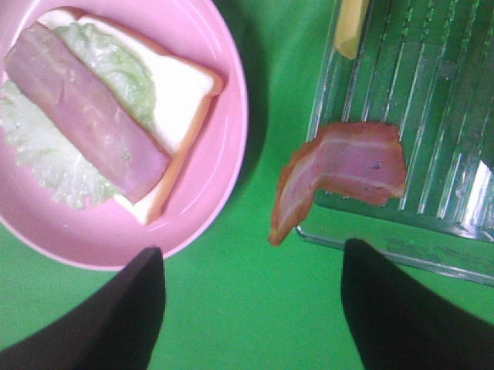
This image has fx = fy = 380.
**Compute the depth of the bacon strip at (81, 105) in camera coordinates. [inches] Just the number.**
9.8

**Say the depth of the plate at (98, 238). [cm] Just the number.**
28.1

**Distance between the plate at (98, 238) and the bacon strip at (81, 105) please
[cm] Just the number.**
9.6

